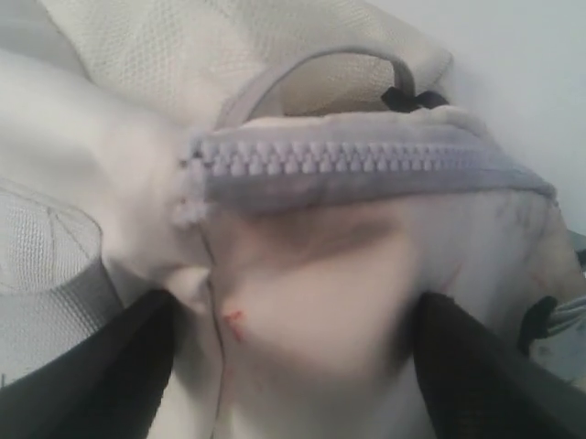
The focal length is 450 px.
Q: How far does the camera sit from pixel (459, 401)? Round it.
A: 4 inches.
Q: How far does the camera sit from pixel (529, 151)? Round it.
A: 11 inches.
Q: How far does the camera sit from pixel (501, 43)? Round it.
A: 11 inches.
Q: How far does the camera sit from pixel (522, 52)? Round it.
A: 11 inches.
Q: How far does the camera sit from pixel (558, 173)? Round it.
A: 11 inches.
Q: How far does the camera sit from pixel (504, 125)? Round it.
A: 11 inches.
